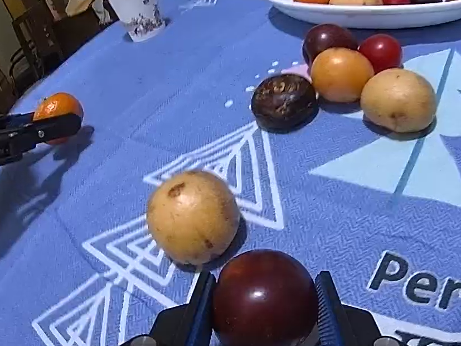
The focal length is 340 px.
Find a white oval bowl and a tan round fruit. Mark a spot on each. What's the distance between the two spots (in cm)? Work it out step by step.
White oval bowl: at (375, 17), depth ≈ 23.5 cm
Tan round fruit: at (193, 217), depth ≈ 14.5 cm
Difference across the image ≈ 18.9 cm
Depth difference = 23.5 - 14.5 = 9.0 cm
Distance = sqrt(difference across the image^2 + depth difference^2) = sqrt(18.9^2 + 9.0^2) = 20.9 cm
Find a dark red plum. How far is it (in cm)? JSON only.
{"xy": [264, 305], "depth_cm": 10.4}
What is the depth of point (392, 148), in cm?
18.3
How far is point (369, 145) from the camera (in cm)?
18.9
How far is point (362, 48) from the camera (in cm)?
22.0
